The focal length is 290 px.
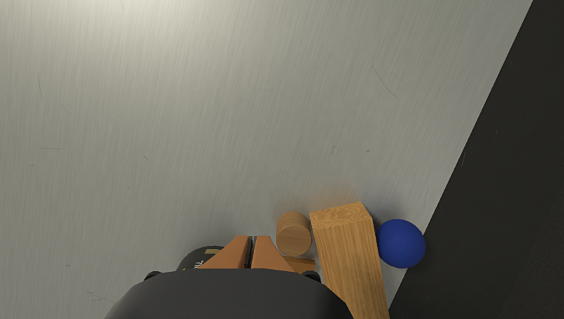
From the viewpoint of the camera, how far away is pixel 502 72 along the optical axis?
0.743 ft

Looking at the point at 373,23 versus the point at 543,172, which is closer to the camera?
the point at 373,23

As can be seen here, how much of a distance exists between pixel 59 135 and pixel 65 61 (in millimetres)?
60

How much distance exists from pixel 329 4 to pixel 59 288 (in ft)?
1.140

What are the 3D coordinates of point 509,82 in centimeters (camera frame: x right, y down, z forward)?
(18.2, -6.1, 22.8)

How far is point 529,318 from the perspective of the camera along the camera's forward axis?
1.050 m

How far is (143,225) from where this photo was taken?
0.257 meters

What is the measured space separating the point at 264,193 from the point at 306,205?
0.039 m

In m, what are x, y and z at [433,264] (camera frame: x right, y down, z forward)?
(0.143, 0.099, 0.270)

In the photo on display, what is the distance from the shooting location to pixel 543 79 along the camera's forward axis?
0.228m

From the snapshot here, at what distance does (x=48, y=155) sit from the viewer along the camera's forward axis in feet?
0.788

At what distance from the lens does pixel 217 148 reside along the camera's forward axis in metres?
0.239

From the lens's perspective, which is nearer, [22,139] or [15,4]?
[15,4]

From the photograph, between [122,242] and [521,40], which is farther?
[122,242]

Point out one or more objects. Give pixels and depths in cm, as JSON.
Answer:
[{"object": "cylinder", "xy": [293, 234], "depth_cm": 23.1}, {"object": "block", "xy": [351, 258], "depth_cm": 22.8}, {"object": "ball", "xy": [400, 243], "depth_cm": 22.2}]

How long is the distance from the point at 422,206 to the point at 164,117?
0.233 metres

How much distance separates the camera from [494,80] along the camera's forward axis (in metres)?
0.227

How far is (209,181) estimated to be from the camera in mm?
247
